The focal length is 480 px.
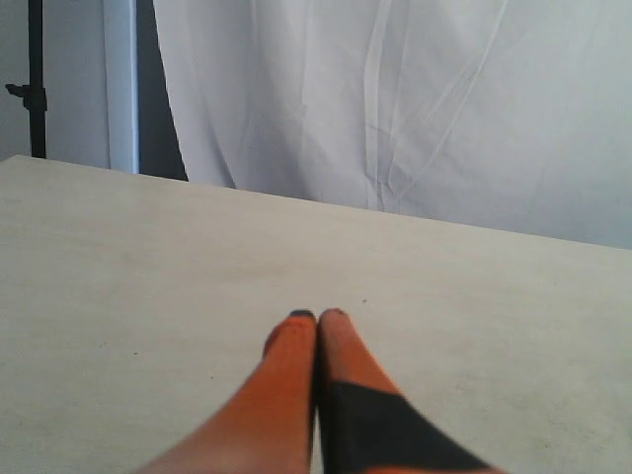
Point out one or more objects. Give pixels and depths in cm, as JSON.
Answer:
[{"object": "dark stand", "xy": [37, 89], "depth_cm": 73.1}]

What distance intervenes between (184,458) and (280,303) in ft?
1.331

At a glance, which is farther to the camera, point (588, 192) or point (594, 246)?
point (588, 192)

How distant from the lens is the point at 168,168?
108.4 cm

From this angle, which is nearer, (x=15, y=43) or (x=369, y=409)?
(x=369, y=409)

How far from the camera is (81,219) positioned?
54.4cm

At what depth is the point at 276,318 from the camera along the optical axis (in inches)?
17.40

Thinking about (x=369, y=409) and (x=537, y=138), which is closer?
(x=369, y=409)

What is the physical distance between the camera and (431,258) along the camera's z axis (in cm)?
59.0

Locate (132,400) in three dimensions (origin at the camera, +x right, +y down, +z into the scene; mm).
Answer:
(-126, 129, 341)

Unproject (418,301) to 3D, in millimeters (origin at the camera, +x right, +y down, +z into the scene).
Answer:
(107, 89, 502)

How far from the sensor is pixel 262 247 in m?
0.551

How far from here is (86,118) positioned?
3.247 ft

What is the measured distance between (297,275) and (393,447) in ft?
1.473

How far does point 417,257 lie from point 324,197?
10.79 inches

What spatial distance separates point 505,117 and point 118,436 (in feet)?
2.191

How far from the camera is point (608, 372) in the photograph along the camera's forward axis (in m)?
0.450

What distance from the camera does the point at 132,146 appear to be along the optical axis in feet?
3.537
